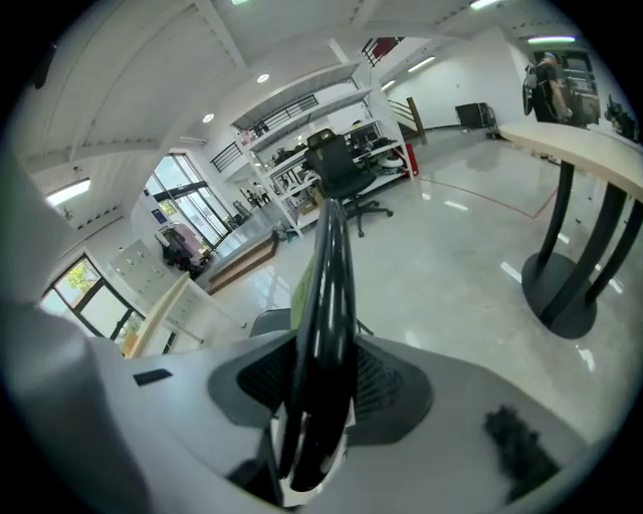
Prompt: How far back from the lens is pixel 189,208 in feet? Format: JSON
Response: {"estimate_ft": 13.2}

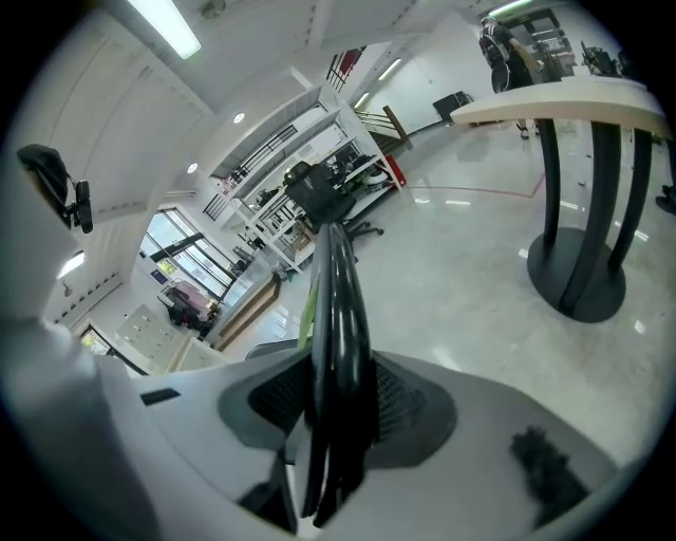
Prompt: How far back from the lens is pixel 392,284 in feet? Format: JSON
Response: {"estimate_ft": 3.5}

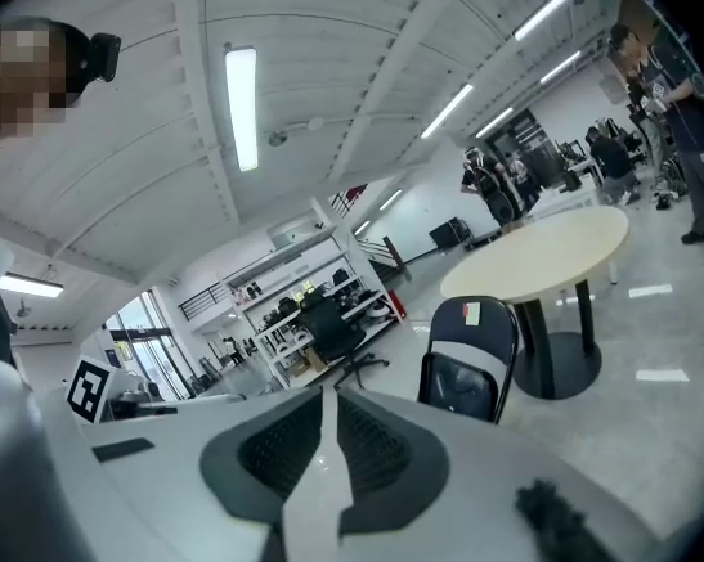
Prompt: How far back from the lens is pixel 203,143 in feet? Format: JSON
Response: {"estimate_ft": 4.4}

